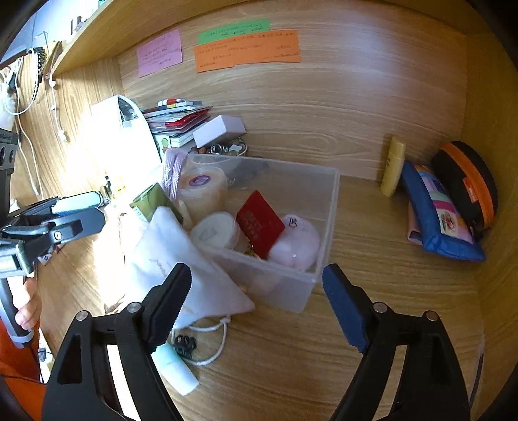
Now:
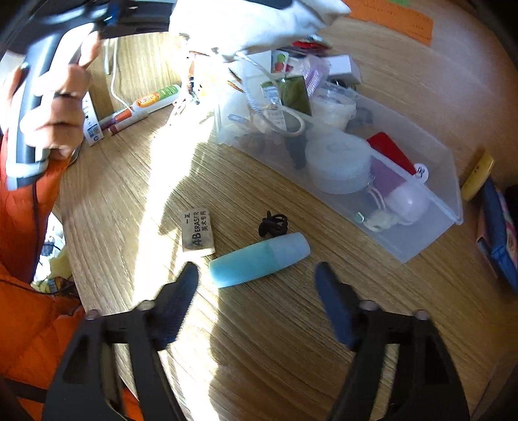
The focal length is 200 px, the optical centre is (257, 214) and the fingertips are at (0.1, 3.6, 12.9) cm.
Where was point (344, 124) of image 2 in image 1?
[214, 202]
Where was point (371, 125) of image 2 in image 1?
[255, 179]
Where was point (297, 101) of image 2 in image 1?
[167, 202]
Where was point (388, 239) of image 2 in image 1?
[278, 296]
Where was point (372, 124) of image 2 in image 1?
[256, 177]
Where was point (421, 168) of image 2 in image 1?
[293, 219]
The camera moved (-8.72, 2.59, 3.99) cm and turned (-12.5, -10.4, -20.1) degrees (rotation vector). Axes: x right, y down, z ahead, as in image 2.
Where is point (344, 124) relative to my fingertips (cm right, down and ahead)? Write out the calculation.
In image 1: (214, 202)
Lens distortion: too large to triangulate
Depth by eye ≈ 19.3 cm
Right of the camera ≈ 9.8 cm
Down from the camera ≈ -10.1 cm
From the fingertips = (right, down, depth) - fingertips = (9.8, -10.1, 19.3) - (0.1, 3.6, 12.9) = (9.7, -13.7, 6.4) cm
Between the fingers? no
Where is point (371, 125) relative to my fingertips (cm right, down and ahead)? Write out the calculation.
In image 1: (255, 179)
Lens distortion: too large to triangulate
Depth by eye ≈ 22.6 cm
Right of the camera ≈ 16.0 cm
Down from the camera ≈ -12.4 cm
From the fingertips = (right, down, depth) - fingertips = (16.0, -12.4, 22.6) - (0.1, 3.6, 12.9) = (15.9, -16.0, 9.7) cm
Between the fingers? no
